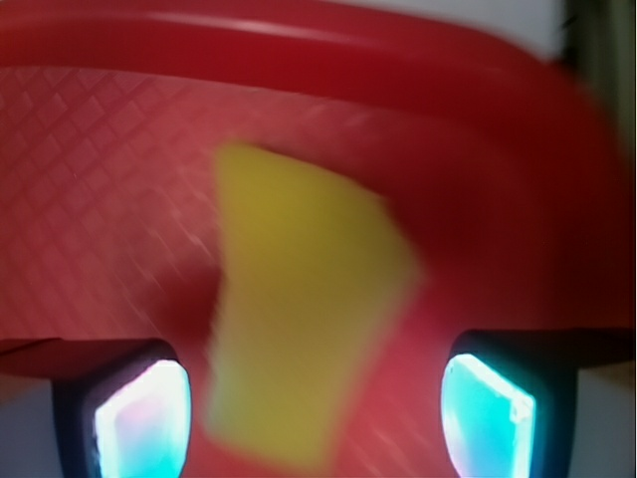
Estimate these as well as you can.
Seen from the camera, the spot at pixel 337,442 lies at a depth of 9.5 centimetres.
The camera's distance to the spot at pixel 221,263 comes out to 9.2 centimetres.
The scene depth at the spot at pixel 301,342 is 6.9 centimetres.
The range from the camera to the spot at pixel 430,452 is 9.4 centimetres.
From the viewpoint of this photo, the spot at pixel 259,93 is 8.7 centimetres away.
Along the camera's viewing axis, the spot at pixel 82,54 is 8.4 centimetres out.
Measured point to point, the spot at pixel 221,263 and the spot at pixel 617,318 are 10.5 centimetres apart.
